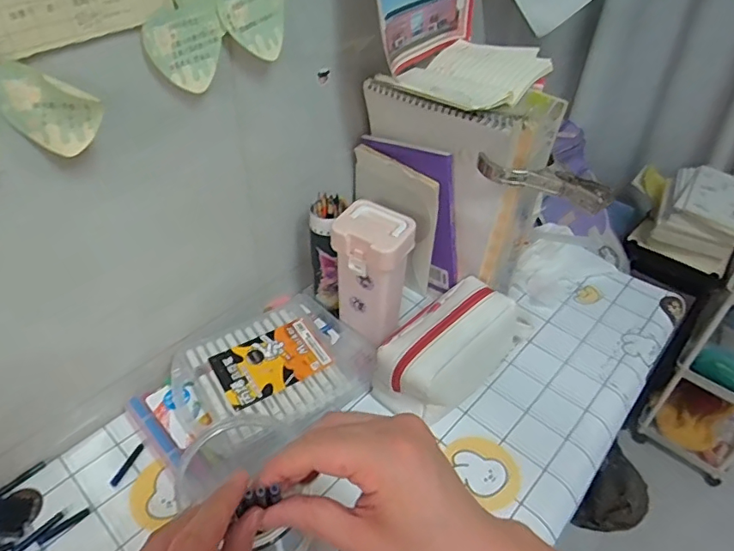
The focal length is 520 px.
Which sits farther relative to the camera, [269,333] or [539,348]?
[539,348]

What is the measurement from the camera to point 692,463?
1437 millimetres

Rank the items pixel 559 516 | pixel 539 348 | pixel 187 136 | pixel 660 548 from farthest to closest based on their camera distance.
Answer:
1. pixel 660 548
2. pixel 539 348
3. pixel 559 516
4. pixel 187 136

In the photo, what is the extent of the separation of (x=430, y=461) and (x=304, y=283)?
461mm

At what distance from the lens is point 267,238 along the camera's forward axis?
62.4 cm

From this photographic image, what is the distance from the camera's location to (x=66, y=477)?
1.703 ft

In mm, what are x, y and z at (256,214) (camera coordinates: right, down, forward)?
(-129, -71, 592)

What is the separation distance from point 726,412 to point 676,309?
941 millimetres

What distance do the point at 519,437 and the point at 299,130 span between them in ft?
1.40

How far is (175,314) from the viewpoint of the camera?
22.98 inches

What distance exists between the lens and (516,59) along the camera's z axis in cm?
59.4

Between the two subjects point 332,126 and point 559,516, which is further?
point 332,126

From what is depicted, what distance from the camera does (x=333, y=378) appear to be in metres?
0.57

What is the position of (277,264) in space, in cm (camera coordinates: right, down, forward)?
(-11.5, -1.4, 65.9)

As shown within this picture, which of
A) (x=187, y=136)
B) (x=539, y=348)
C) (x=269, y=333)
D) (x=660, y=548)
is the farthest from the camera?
(x=660, y=548)

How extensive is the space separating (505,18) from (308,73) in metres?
0.35

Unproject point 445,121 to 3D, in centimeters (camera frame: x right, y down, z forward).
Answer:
(8.9, -17.4, 58.2)

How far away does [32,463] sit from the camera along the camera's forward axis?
519mm

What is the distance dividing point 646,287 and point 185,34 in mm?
715

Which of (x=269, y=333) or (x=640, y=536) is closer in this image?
(x=269, y=333)

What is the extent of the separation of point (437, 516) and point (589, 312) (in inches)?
21.61

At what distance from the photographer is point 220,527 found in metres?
0.26

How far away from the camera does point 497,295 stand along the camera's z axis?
0.65m
